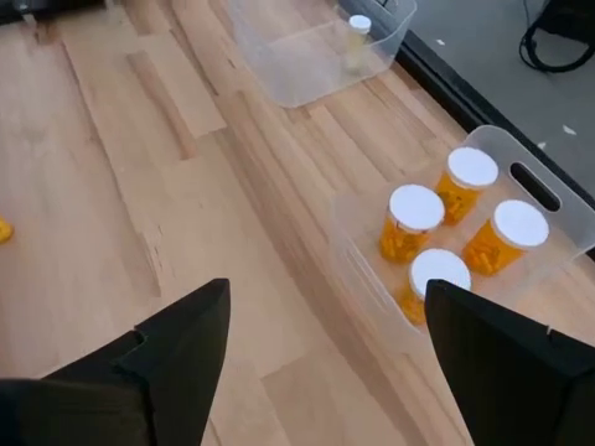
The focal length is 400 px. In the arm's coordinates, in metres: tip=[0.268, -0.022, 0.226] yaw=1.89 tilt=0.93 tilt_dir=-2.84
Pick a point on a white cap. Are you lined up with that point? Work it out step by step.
White cap: at (414, 203)
Spot straight below the gripper: (303, 418)
Error right in the picture ≈ 0.091 m
Error up in the picture ≈ 0.152 m
Picture right, in the arm's axes = (cos(yaw), sin(yaw)) = (cos(1.89), sin(1.89)) = (-0.314, 0.949)
Picture up, in the arm's axes = (-sin(yaw), cos(yaw)) = (-0.949, -0.314)
Move = error right * picture right + error up * picture up = 0.091 * (-0.314, 0.949) + 0.152 * (-0.949, -0.314) = (-0.173, 0.039) m
New position = tip + move = (0.268, -0.022) + (-0.173, 0.039) = (0.095, 0.017) m
Length of the move = sqrt((-0.173)^2 + 0.039^2) = 0.177 m
Lined up (within 0.02 m)? 0.177 >= 0.02, so no
